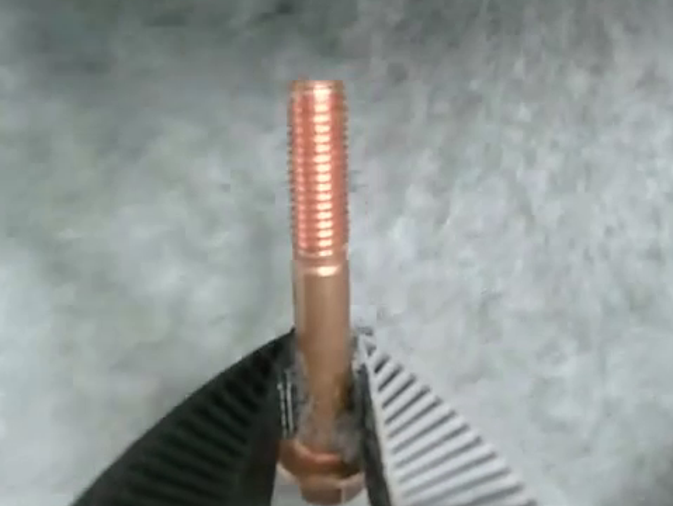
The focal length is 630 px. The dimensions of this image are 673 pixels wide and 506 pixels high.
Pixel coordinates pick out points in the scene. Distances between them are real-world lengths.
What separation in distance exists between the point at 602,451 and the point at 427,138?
0.382 ft

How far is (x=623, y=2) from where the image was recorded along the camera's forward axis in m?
0.147

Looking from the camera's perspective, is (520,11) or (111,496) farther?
(520,11)

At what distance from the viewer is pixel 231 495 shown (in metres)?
0.089

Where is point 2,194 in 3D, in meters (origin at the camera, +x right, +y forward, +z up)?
(-0.089, 0.170, 0.015)

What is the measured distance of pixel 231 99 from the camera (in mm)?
158

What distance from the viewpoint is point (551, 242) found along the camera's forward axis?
0.563 feet

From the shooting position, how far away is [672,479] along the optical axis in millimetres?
203

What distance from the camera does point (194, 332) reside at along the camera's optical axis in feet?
0.609

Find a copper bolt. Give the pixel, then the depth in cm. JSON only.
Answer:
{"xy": [318, 204], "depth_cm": 11.1}

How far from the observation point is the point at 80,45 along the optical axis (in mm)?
154

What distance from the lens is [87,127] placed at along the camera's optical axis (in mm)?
162

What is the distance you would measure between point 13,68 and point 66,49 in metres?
0.014

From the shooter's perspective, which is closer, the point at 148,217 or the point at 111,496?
the point at 111,496

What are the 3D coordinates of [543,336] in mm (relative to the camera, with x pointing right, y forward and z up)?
(60, 184, -24)

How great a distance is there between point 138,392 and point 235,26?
0.112 metres

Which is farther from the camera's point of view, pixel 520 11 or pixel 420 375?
pixel 420 375

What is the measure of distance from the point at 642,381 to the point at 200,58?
155 millimetres
